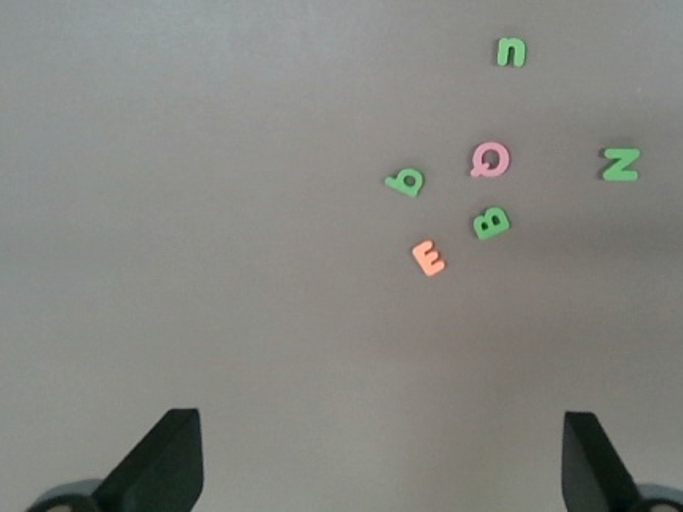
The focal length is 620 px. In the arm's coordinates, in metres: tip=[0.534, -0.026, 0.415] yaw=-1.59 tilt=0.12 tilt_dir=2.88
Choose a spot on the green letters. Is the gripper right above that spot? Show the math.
Green letters: pixel (492, 222)
Going straight down, the gripper lands at: (422, 186)
Error right in the image ≈ 0.066 m
Error up in the image ≈ -0.036 m
Image right, in the arm's axes = (cos(yaw), sin(yaw)) = (cos(-1.59), sin(-1.59)) = (-0.019, -1.000)
Image up, in the arm's axes = (-sin(yaw), cos(yaw)) = (1.000, -0.019)
Move = error right × image right + error up × image up = 0.066 × (-0.019, -1.000) + (-0.036) × (1.000, -0.019) = (-0.037, -0.065) m
Goal = tip + move = (0.534, -0.026) + (-0.037, -0.065) = (0.497, -0.091) m
Distance to move = √((-0.037)² + (-0.065)²) = 0.075 m
Lined up (within 0.02 m)? 0.075 ≥ 0.02, so no
